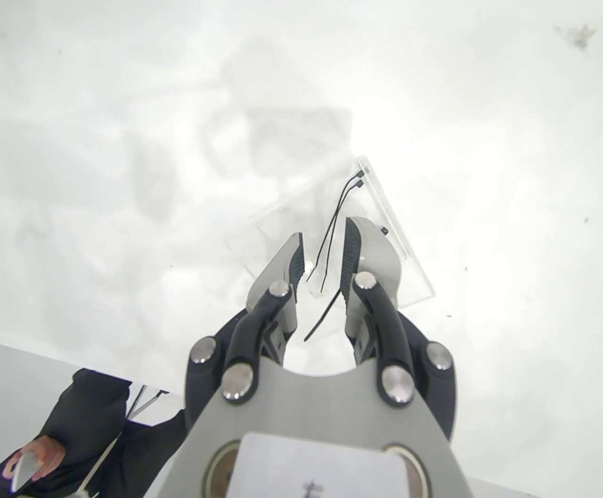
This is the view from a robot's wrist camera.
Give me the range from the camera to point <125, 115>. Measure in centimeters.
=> Roughly 14.0 centimeters from the viewpoint.
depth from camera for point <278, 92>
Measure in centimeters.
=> That's 12.8 centimeters.
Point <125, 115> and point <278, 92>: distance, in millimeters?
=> Somewhere around 105 millimeters.
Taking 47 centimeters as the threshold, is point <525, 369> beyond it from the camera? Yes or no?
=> No.
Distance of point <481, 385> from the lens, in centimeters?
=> Roughly 20.7 centimeters.
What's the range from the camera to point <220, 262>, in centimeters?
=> Point <220, 262> sits about 17.8 centimeters away.
